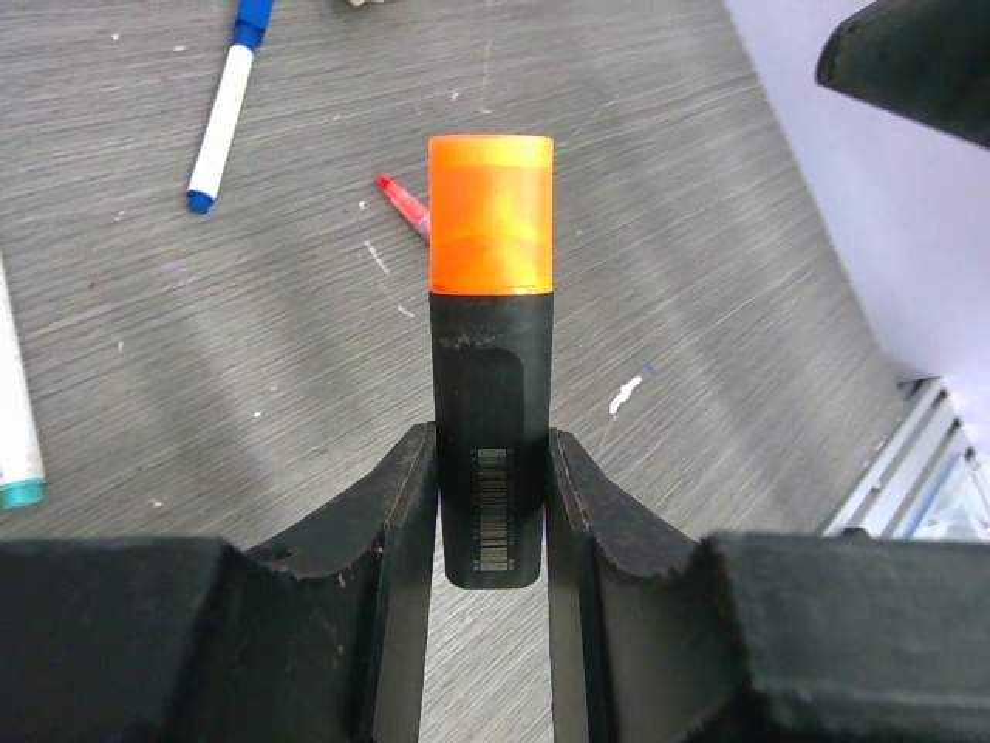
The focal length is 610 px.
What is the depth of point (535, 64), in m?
0.344
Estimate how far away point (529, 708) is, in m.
0.263
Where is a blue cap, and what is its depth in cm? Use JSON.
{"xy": [245, 30], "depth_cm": 24.4}
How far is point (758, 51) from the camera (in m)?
0.480
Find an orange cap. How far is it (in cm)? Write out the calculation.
Location: (489, 178)
Edges: (491, 135), (491, 294)
Size in pixels = 294 - 135 = 159 px
Physical size ~ 3.2 cm
Depth = focal length * physical size / size in pixels = 610 * 3.2 / 159 = 12.3 cm
